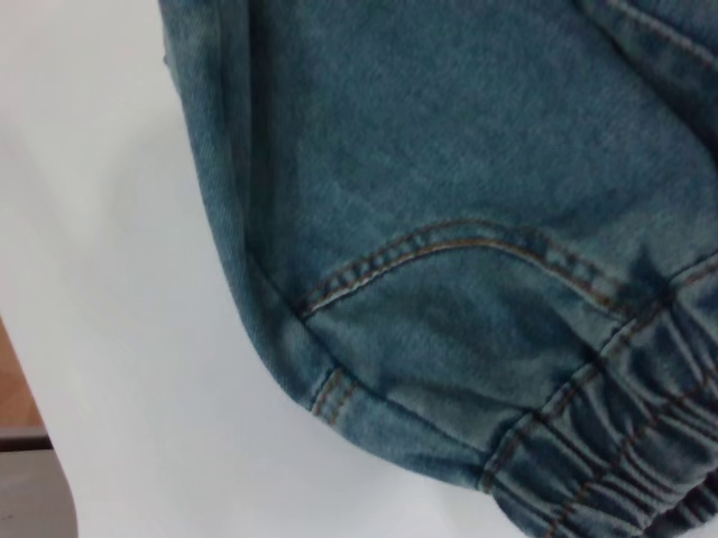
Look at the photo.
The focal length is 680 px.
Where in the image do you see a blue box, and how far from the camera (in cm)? I'd need a view that shows the blue box, and this one doesn't.
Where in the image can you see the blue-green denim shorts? <471, 224>
